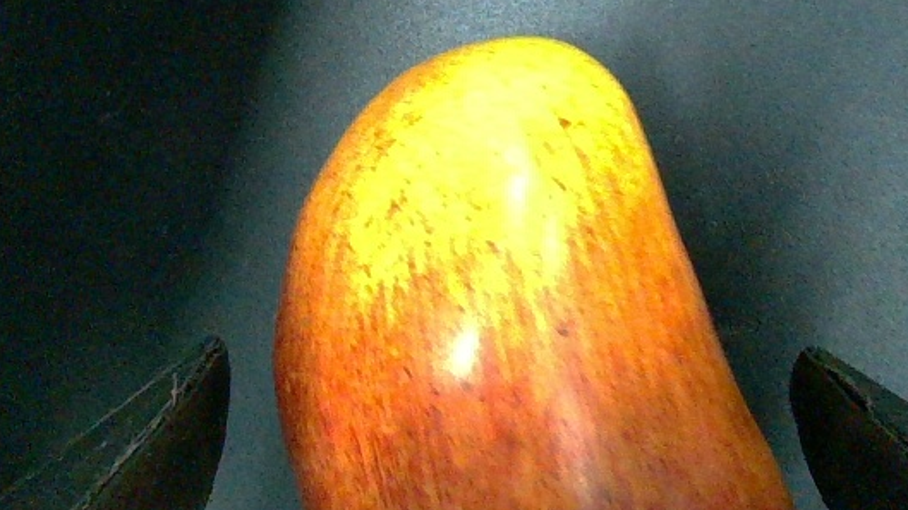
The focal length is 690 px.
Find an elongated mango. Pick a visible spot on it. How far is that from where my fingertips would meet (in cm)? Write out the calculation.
Where the fingertips would meet: pixel (507, 368), depth: about 10.0 cm
Elongated mango: pixel (507, 308), depth: about 7.1 cm
Forward = object depth - fingertip depth = 7.1 - 10.0 = -2.9 cm
Right of the fingertips: about -0.2 cm
Down from the fingertips: about -1.3 cm
Total distance = sqrt(forward^2 + right^2 + down^2) = sqrt((-2.9)^2 + (-0.2)^2 + (-1.3)^2) = 3.2 cm
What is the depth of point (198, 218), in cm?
13.5
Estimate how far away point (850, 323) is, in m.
0.114
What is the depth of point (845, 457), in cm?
8.8
